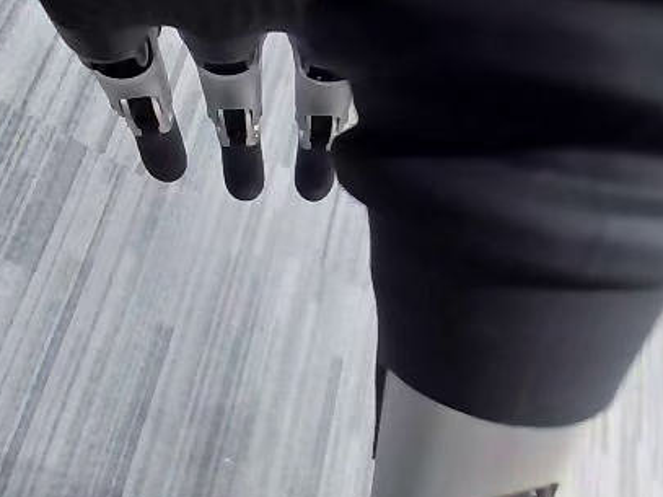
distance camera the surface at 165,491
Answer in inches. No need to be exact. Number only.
22
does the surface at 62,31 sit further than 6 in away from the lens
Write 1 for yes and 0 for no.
0
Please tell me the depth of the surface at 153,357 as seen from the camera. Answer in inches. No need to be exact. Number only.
23
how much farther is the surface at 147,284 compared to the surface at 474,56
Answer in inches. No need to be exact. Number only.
19
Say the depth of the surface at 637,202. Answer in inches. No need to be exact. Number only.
4
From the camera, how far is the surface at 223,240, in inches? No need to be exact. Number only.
26
